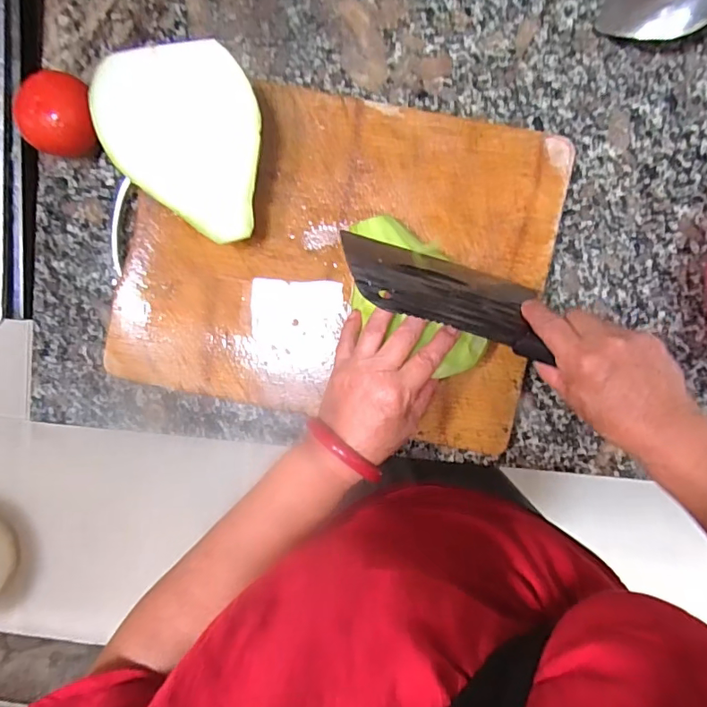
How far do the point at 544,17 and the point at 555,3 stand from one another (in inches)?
0.57

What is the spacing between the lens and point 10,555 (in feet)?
4.214

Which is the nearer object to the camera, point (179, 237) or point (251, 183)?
point (251, 183)

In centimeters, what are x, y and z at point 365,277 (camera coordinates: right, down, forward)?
(0.9, -5.8, 38.1)

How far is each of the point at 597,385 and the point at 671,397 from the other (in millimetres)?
55

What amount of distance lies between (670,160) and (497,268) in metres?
0.190

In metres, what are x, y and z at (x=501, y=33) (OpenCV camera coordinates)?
(0.135, -0.293, 0.458)

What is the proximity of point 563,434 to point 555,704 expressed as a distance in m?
0.321

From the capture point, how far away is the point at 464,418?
1.541ft

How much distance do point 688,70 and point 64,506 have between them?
1.522 metres

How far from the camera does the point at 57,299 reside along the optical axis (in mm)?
498

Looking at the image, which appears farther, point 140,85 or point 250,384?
point 250,384

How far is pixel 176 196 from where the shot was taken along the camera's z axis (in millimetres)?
414

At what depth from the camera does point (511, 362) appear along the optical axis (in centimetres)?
46.3

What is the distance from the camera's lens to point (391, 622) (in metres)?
0.216

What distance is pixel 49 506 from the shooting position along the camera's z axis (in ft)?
4.299

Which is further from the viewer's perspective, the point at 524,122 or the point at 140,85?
the point at 524,122

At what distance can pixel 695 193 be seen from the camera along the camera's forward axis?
0.461 meters

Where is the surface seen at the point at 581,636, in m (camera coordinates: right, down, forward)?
(0.099, 0.123, 0.217)

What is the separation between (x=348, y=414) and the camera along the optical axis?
37.9 centimetres

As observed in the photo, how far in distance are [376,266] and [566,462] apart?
275mm

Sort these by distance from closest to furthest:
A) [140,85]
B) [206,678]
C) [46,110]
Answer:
1. [206,678]
2. [140,85]
3. [46,110]

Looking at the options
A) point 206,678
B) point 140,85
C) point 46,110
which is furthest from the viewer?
point 46,110
